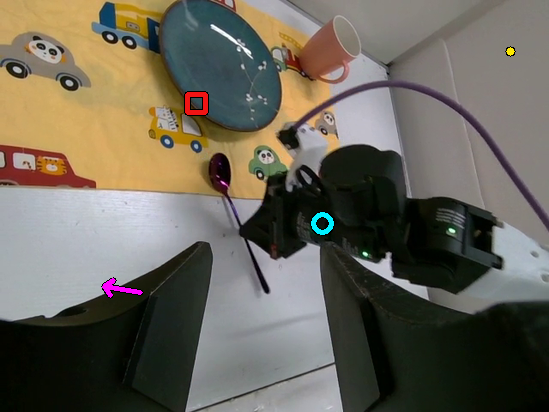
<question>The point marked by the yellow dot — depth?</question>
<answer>About 775 mm.</answer>
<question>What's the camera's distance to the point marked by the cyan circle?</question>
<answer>About 361 mm.</answer>
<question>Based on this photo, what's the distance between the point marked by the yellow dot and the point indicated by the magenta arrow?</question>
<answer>About 955 mm.</answer>
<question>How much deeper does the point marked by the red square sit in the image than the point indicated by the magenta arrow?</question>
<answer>About 101 mm.</answer>
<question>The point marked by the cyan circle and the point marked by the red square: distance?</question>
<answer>About 243 mm.</answer>
